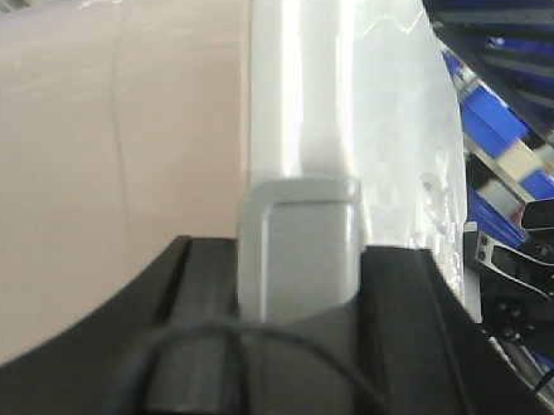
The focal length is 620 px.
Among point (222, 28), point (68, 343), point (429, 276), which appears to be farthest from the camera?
point (222, 28)

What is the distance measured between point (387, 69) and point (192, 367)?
0.122 meters

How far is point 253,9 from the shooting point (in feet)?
0.371

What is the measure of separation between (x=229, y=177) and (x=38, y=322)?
7.0 cm

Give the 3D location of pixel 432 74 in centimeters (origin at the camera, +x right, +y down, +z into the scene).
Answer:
(5.8, -4.9, 22.6)

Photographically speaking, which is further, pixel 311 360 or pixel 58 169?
pixel 58 169

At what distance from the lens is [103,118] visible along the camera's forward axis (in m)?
0.157

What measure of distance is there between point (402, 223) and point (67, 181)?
4.02 inches

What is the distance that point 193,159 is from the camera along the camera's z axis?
0.145m

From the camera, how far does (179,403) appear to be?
0.244ft

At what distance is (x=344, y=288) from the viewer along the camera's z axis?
0.308 feet

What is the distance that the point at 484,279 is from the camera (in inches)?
16.27

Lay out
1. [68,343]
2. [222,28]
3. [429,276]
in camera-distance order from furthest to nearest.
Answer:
[222,28]
[429,276]
[68,343]

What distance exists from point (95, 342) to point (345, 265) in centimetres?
3.7

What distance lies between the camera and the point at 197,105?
0.477ft

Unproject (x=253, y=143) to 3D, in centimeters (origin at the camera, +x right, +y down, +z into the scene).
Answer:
(-0.4, -1.1, 10.3)

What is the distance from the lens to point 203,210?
0.142 m

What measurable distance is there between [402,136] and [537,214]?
342mm

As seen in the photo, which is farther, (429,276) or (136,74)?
(136,74)

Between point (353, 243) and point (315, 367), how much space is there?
2.0 cm

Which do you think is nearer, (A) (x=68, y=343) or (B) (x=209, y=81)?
(A) (x=68, y=343)

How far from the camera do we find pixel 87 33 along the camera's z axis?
168 millimetres

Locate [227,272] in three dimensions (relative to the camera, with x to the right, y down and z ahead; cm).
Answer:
(-0.8, 1.0, 9.9)
